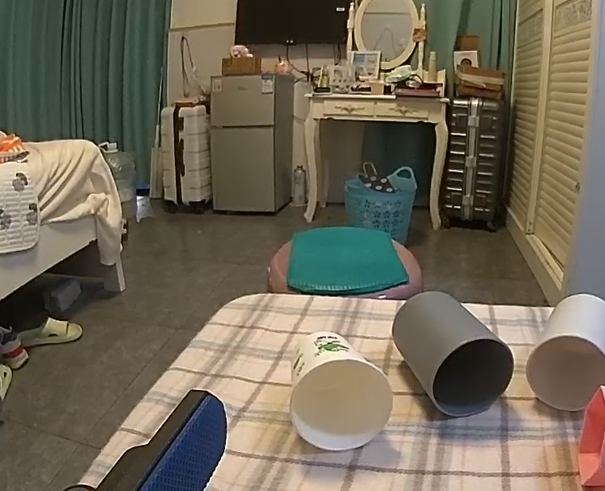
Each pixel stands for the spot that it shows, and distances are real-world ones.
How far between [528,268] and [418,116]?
0.978 m

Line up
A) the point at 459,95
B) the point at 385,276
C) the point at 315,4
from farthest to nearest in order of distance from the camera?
the point at 315,4
the point at 459,95
the point at 385,276

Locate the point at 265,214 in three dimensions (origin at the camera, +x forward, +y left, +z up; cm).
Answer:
(290.7, 22.0, 18.4)

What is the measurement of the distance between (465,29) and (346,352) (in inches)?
109.66

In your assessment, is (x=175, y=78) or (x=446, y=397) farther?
(x=175, y=78)

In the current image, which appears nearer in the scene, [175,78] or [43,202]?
[43,202]

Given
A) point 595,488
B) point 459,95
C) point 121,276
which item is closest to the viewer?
point 595,488

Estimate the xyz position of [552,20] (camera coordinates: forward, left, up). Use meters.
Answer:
(1.770, -1.032, 1.009)

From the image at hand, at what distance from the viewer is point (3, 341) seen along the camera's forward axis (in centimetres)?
131.9

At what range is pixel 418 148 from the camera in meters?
2.694

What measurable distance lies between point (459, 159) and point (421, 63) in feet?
2.151

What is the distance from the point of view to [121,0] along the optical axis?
314.6 centimetres

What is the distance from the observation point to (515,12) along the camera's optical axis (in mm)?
2453

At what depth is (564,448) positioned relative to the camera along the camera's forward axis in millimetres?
296

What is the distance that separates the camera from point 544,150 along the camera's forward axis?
1879 millimetres

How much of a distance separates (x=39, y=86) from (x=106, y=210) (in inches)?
86.34

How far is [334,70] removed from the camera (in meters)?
2.753

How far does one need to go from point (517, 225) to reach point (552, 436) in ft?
7.170

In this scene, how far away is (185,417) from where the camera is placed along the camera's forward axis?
100mm

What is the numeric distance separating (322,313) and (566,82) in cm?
153.8

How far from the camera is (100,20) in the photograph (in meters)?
3.228

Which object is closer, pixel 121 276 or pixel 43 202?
pixel 43 202

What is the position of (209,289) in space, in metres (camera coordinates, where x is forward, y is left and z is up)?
(1.890, 0.367, -0.168)
